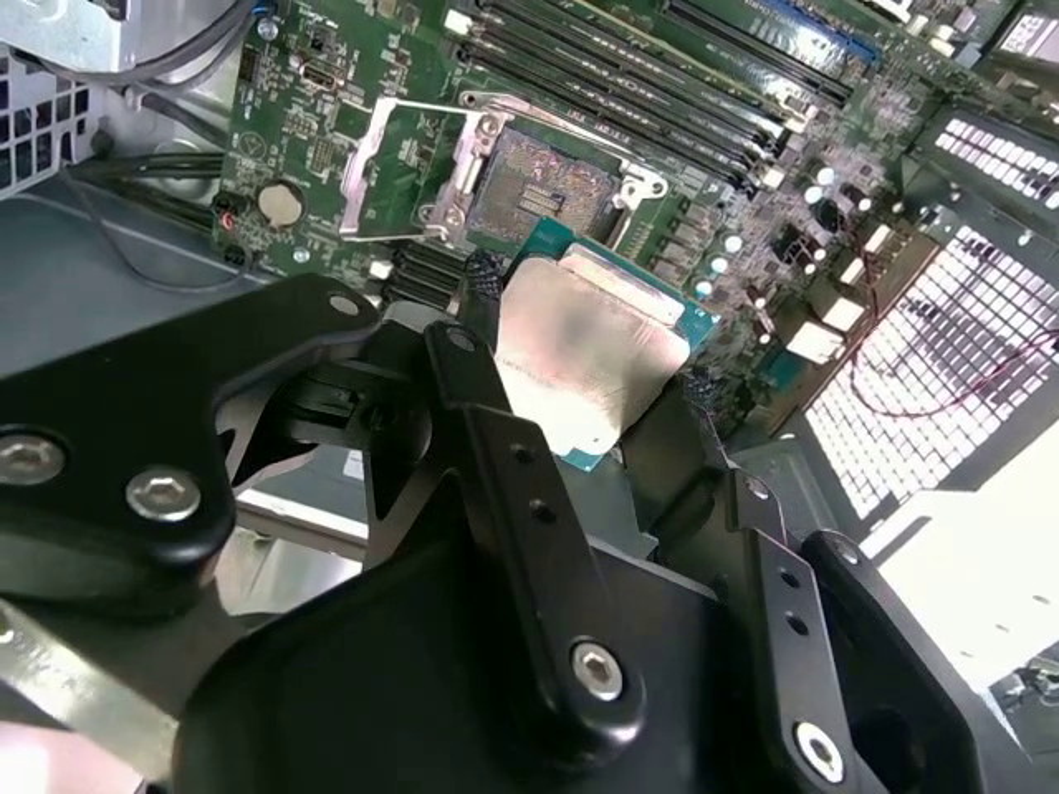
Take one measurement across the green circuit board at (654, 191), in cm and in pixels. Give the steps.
Real span ≈ 31.8 cm
Edge pixels: (224, 191), (899, 191)
Span in the image = 899 - 224 = 675 px
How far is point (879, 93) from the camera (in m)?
0.280
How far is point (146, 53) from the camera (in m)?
0.225
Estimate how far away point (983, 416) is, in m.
0.235
